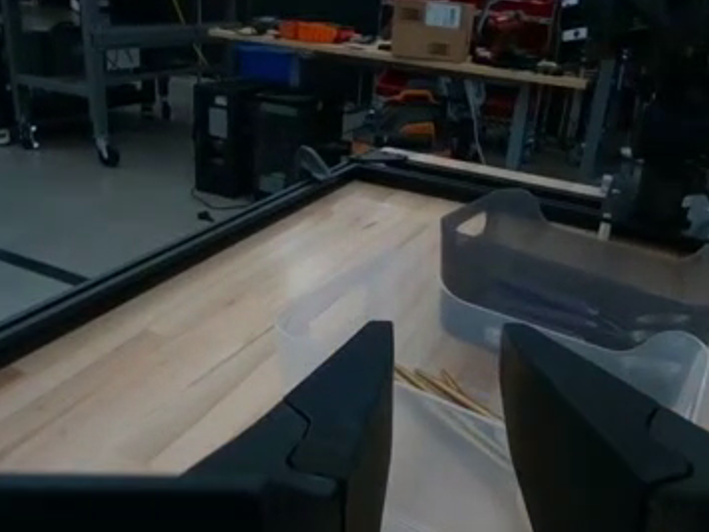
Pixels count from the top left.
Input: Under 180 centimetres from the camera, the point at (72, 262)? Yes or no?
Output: no
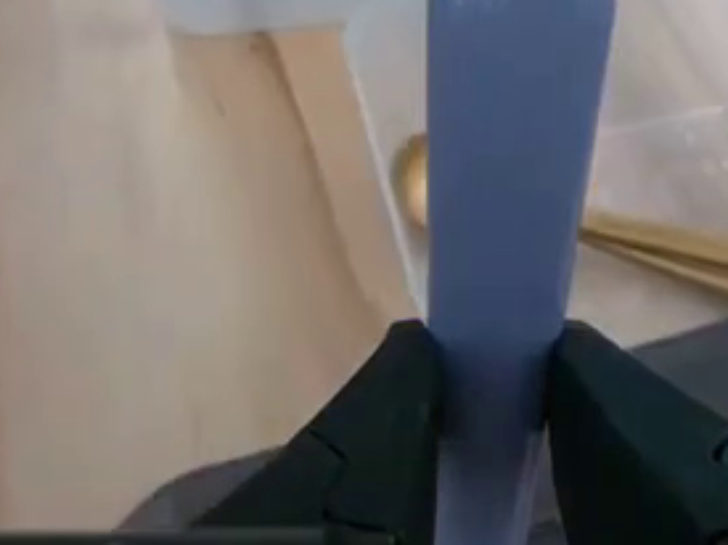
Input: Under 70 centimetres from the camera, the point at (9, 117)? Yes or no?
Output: yes
